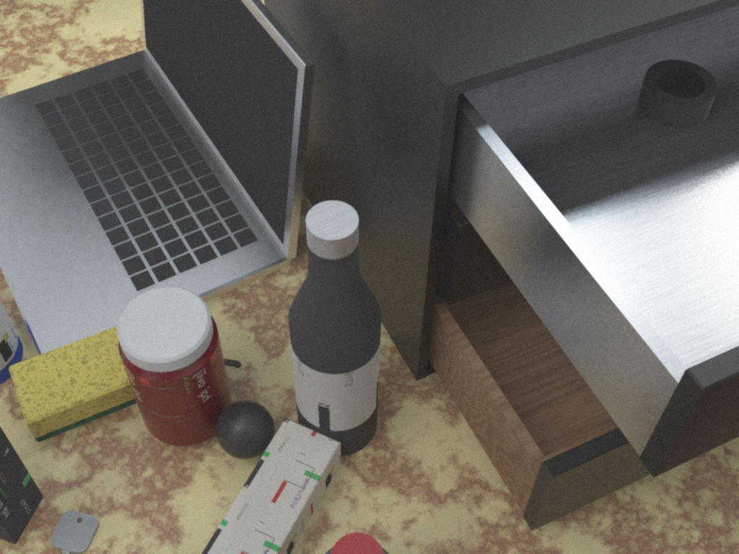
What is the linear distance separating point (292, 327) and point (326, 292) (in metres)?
0.048

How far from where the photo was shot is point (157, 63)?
36.58 inches

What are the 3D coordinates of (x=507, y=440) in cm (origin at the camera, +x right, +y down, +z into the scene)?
(9.4, 11.1, 63.0)

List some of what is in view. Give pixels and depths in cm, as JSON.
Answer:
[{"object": "ball", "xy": [245, 429], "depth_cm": 65.4}, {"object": "bottle", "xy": [335, 333], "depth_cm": 56.9}]

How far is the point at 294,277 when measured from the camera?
790 mm

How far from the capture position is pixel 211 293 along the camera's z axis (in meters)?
0.766

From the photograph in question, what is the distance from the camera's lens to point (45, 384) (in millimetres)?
686

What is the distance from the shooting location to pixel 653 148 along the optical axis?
600 millimetres

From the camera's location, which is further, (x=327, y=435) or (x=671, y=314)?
(x=327, y=435)

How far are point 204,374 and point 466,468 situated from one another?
0.206 m

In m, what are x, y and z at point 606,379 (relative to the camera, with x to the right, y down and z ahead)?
(0.121, 0.052, 0.471)

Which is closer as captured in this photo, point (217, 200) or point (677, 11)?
point (677, 11)

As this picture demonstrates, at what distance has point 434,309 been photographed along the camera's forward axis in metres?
0.676

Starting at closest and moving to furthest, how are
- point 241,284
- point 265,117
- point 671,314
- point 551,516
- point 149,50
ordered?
point 671,314, point 551,516, point 265,117, point 241,284, point 149,50

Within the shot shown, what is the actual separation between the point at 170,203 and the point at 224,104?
10.1 cm

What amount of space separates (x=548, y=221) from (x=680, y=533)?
0.306 m

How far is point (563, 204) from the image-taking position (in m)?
0.568

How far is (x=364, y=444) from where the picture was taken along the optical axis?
0.687m
